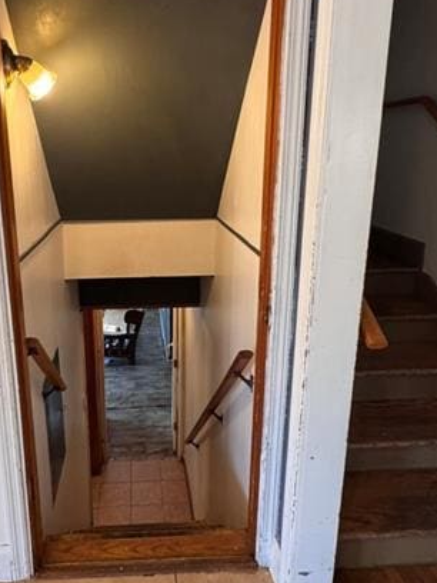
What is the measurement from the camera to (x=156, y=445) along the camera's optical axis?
6071 millimetres

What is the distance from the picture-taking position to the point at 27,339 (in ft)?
5.57

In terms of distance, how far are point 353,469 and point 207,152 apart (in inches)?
59.2

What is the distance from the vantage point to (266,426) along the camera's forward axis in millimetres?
1606

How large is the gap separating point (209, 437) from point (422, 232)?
1.90 m

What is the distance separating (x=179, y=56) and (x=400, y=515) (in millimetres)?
1864

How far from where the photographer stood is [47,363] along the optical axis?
204cm

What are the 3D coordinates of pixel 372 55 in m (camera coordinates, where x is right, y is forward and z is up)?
(0.34, 1.14, 0.55)

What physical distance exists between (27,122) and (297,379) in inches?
56.6

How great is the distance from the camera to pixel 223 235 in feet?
8.84

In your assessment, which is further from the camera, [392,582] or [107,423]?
[107,423]

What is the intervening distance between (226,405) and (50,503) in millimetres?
1044

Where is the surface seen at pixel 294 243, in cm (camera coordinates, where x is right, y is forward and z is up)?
(20, 140, 14)

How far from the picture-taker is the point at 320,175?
122 centimetres

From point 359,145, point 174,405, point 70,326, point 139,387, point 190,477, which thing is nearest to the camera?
point 359,145

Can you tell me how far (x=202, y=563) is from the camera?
69.0 inches

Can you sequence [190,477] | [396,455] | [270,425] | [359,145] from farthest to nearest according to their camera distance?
1. [190,477]
2. [396,455]
3. [270,425]
4. [359,145]

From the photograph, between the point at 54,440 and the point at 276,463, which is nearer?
the point at 276,463

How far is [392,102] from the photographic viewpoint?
3.01 m

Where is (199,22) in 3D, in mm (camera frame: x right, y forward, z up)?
(-75, 1688, 973)

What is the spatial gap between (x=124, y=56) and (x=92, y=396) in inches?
148

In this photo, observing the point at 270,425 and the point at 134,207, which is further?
the point at 134,207

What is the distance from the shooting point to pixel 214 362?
3243mm
